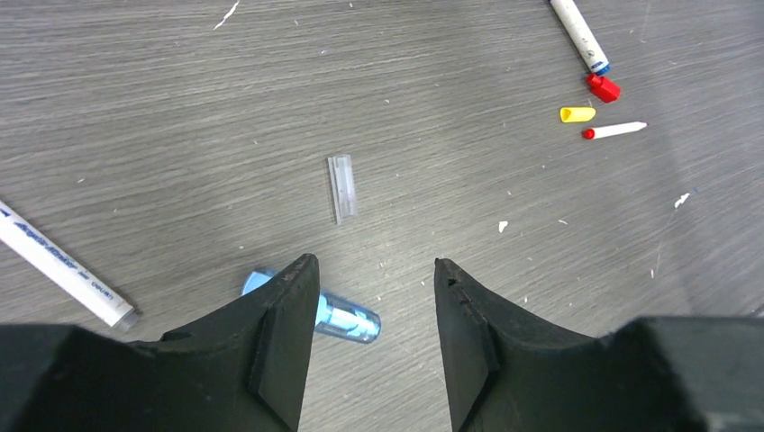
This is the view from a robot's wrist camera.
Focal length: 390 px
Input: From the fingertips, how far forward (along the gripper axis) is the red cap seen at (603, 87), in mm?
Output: Roughly 230 millimeters.
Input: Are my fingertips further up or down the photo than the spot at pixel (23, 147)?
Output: The fingertips are further down in the photo.
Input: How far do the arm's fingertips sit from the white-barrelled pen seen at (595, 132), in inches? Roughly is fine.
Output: 11 inches away.
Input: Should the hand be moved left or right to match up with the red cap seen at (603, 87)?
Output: Pretty sure it's right.
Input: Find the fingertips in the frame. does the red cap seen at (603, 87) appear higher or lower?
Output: The red cap seen at (603, 87) is higher in the frame.
